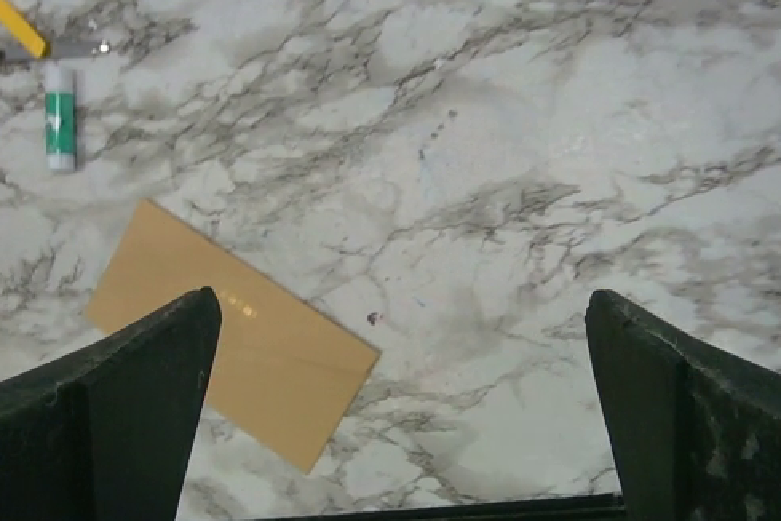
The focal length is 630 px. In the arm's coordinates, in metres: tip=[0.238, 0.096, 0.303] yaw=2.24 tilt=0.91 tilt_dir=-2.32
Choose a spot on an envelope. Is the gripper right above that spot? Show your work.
Envelope: at (289, 373)
Spot straight below the gripper: (502, 265)
Offset right in the picture ≈ -0.157 m
Offset up in the picture ≈ -0.077 m
Picture right, in the arm's axes = (cos(yaw), sin(yaw)) = (cos(2.24), sin(2.24)) = (-0.620, 0.784)
Picture up, in the arm's axes = (-sin(yaw), cos(yaw)) = (-0.784, -0.620)
Move = offset right × picture right + offset up × picture up = -0.157 × (-0.620, 0.784) + (-0.077) × (-0.784, -0.620) = (0.158, -0.075) m
Goal = tip + move = (0.238, 0.096) + (0.158, -0.075) = (0.396, 0.021) m
Length of the move = √(0.158² + (-0.075)²) = 0.175 m
Lined up (within 0.02 m)? 0.175 ≥ 0.02, so no
